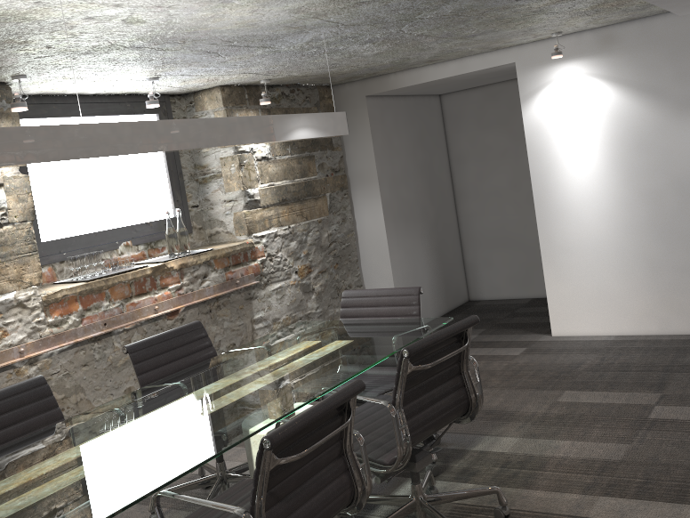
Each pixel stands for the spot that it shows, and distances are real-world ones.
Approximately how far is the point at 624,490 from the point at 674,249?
8.23ft

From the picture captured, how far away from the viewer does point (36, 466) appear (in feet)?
8.20

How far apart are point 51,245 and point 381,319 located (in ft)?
6.69

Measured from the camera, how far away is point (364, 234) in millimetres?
6585

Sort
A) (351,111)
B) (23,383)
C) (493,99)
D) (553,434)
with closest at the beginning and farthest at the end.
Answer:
(23,383) < (553,434) < (351,111) < (493,99)

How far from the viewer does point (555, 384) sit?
471 centimetres

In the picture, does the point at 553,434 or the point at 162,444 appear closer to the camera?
the point at 162,444

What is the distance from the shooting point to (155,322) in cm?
472

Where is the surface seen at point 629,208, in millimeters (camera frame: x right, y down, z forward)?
(1960, -346, 5366)

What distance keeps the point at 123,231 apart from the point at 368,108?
232 cm

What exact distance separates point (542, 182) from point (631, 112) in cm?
79

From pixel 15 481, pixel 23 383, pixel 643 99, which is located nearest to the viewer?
pixel 15 481

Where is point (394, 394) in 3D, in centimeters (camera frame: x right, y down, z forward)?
(17, 47, 277)

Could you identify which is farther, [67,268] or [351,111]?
[351,111]

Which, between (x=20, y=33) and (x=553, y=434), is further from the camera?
(x=553, y=434)

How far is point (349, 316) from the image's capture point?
4.10m

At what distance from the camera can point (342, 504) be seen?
2.43 meters

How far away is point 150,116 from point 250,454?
2.88 meters

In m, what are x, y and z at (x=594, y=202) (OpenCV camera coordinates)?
(1.76, -0.40, 5.49)

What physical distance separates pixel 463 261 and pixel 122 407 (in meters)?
5.05

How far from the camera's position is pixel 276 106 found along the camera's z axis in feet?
19.1

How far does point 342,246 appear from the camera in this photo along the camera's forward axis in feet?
21.0

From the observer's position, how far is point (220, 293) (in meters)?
5.15
